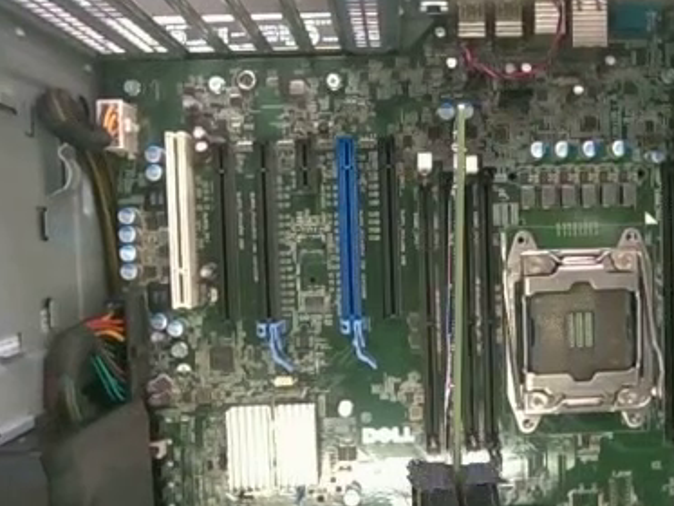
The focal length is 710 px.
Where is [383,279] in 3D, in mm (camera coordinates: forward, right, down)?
(355, 24, 13)

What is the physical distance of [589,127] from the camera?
35.0 centimetres

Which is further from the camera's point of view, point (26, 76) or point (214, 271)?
point (214, 271)

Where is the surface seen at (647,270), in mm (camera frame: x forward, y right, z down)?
(347, 158, 9)

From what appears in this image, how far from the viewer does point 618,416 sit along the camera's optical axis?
35.2cm

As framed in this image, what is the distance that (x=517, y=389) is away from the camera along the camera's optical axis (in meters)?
0.35

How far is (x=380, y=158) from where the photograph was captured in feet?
1.16

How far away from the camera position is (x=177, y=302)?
355mm

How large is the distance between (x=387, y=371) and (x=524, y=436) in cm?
7.8

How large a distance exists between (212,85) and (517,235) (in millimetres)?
170

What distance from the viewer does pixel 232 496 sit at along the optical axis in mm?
369

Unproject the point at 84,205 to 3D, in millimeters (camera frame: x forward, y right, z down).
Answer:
(353, -118, -22)

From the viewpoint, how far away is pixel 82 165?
352 mm

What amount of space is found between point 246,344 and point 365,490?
3.80 inches

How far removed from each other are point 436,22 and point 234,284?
165 millimetres

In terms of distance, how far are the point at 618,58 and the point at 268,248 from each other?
202mm

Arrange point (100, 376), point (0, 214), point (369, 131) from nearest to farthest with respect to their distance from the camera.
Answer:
point (0, 214) → point (100, 376) → point (369, 131)

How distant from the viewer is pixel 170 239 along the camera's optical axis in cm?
35.5

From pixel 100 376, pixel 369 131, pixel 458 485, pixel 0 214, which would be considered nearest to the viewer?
pixel 458 485

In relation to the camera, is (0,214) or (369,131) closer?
(0,214)

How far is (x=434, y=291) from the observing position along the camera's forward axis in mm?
357

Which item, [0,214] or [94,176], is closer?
[0,214]

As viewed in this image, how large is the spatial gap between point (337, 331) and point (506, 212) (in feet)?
0.34
